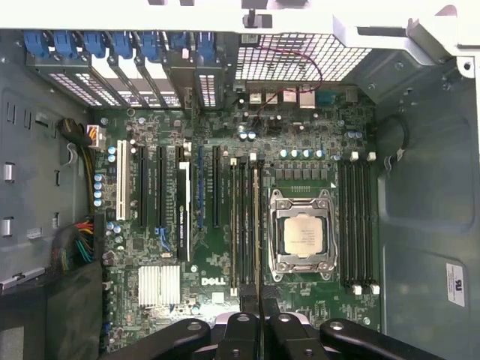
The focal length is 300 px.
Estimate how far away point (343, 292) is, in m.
0.34
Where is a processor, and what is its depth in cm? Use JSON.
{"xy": [304, 234], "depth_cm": 33.0}
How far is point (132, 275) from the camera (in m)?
0.32
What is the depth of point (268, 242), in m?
0.33
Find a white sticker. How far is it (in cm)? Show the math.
Pixel: (456, 284)
Edges: (454, 264), (456, 304)
Span in the image = √((456 - 454)² + (304 - 264)²) = 40 px
Real span ≈ 3.1 cm
Distance = focal length · real span / span in the image = 300 · 3.1 / 40 = 23.2 cm
